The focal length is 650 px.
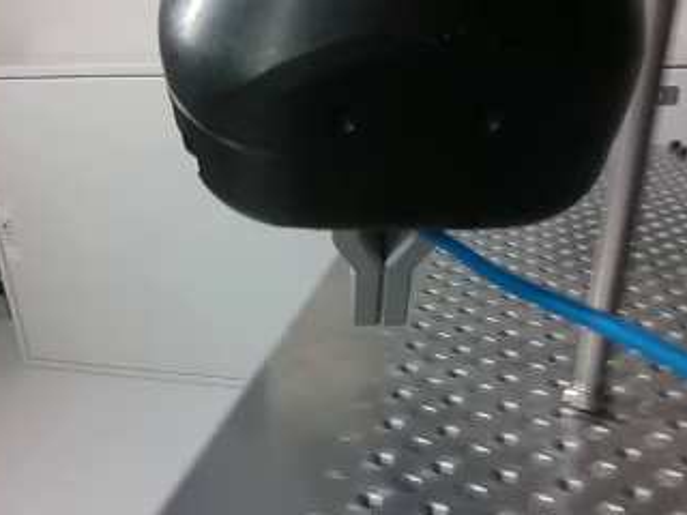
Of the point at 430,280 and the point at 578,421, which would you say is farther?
the point at 430,280

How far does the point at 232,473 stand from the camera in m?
0.21

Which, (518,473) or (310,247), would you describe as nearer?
(518,473)

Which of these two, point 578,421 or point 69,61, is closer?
point 578,421

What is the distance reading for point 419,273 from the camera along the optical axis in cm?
36.8

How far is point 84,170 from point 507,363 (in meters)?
1.26

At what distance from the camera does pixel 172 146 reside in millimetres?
1281

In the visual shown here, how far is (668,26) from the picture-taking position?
0.19 meters

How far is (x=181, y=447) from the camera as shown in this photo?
130.4 cm

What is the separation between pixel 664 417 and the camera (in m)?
0.24

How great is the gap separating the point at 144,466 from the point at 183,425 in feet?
0.45

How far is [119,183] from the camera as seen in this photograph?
1343 millimetres

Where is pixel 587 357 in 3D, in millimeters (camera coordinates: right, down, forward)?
(88, 36, 238)

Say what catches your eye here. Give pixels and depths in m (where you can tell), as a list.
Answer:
- cable (621, 331)
- post (621, 215): 0.217 m

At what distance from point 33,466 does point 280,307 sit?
1.878 ft

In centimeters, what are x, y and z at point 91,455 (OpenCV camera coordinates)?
(-50.3, 39.6, 128.5)

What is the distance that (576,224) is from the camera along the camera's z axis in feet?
1.44

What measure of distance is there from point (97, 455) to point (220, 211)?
546mm
